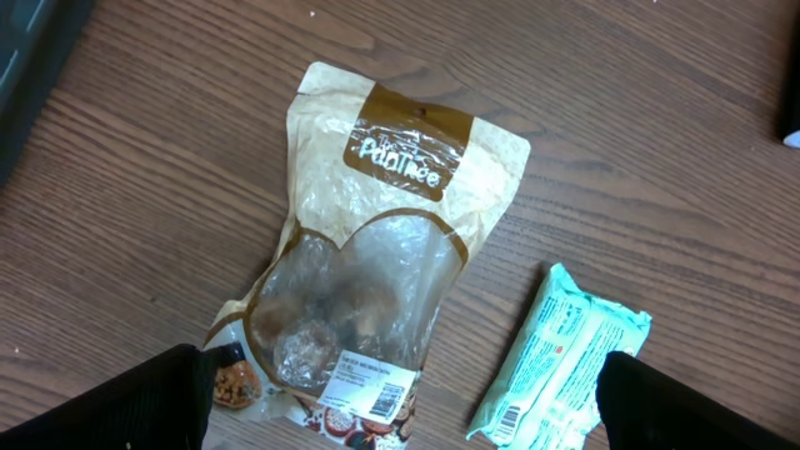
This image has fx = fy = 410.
Relative to where the hand is now, is the teal packet located at (538, 414) left or right? Right.
Need the left-right offset of the snack bag located at (406, 169) wrt the fingertips. Use centimetres. Right: 0.4 cm.
Going by the picture from the wrist, should the gripper shift up or shift down to point at the teal packet located at (538, 414)? Down.
Suppose you drive the end effector forward by 26 cm. Would you still come up short of the teal packet located at (538, 414)? No.
